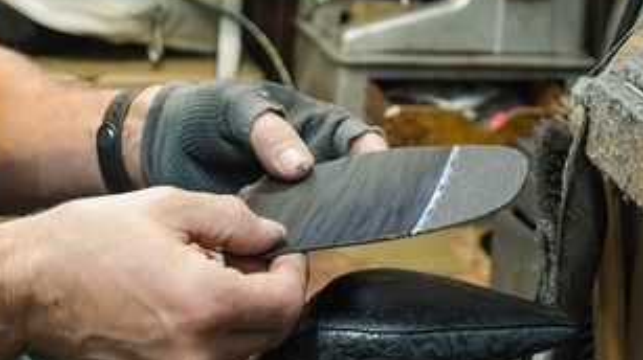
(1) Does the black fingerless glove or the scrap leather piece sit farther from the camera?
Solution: black fingerless glove
